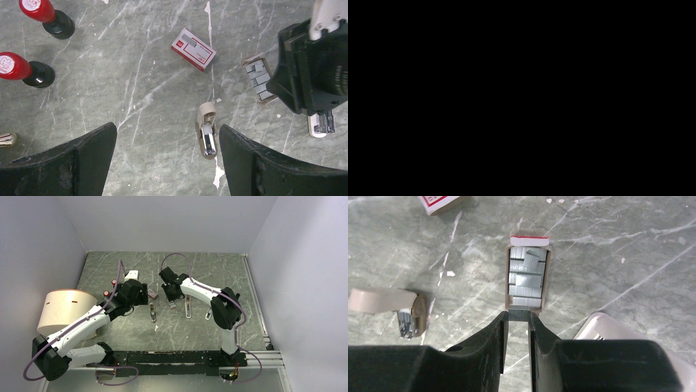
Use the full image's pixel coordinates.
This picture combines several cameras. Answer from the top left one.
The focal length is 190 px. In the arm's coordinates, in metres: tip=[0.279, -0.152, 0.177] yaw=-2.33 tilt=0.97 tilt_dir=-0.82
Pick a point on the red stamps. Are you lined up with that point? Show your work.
Red stamps: pixel (13, 67)
Spot straight below the gripper: (162, 123)
Gap right in the image ≈ -0.190 m
Gap up in the image ≈ 0.071 m
Image right, in the arm's axes = (cos(yaw), sin(yaw)) = (cos(-2.33), sin(-2.33)) = (-0.688, -0.725)
Image up, in the arm's axes = (-sin(yaw), cos(yaw)) = (0.725, -0.688)
Move = gap right * image right + gap up * image up = -0.190 * (-0.688, -0.725) + 0.071 * (0.725, -0.688) = (0.182, 0.089) m
Goal = tip + move = (0.279, -0.152) + (0.182, 0.089) = (0.461, -0.063) m
Distance to move = sqrt(0.182^2 + 0.089^2) = 0.203 m
Lined up (within 0.02 m)? 0.203 >= 0.02, so no
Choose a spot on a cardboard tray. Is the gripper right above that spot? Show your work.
Cardboard tray: pixel (250, 60)
Spot straight below the gripper: (162, 123)
Gap right in the image ≈ 0.155 m
Gap up in the image ≈ 0.111 m
Image right, in the arm's axes = (cos(yaw), sin(yaw)) = (cos(-2.33), sin(-2.33)) = (-0.688, -0.725)
Image up, in the arm's axes = (-sin(yaw), cos(yaw)) = (0.725, -0.688)
Move = gap right * image right + gap up * image up = 0.155 * (-0.688, -0.725) + 0.111 * (0.725, -0.688) = (-0.026, -0.189) m
Goal = tip + move = (0.279, -0.152) + (-0.026, -0.189) = (0.253, -0.341) m
Distance to move = sqrt((-0.026)^2 + (-0.189)^2) = 0.191 m
Lined up (within 0.02 m)? 0.191 >= 0.02, so no
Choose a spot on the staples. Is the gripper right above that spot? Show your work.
Staples: pixel (259, 78)
Spot straight below the gripper: (162, 123)
Gap right in the image ≈ 0.170 m
Gap up in the image ≈ 0.080 m
Image right, in the arm's axes = (cos(yaw), sin(yaw)) = (cos(-2.33), sin(-2.33)) = (-0.688, -0.725)
Image up, in the arm's axes = (-sin(yaw), cos(yaw)) = (0.725, -0.688)
Move = gap right * image right + gap up * image up = 0.170 * (-0.688, -0.725) + 0.080 * (0.725, -0.688) = (-0.059, -0.178) m
Goal = tip + move = (0.279, -0.152) + (-0.059, -0.178) = (0.220, -0.330) m
Distance to move = sqrt((-0.059)^2 + (-0.178)^2) = 0.188 m
Lined up (within 0.02 m)? 0.188 >= 0.02, so no
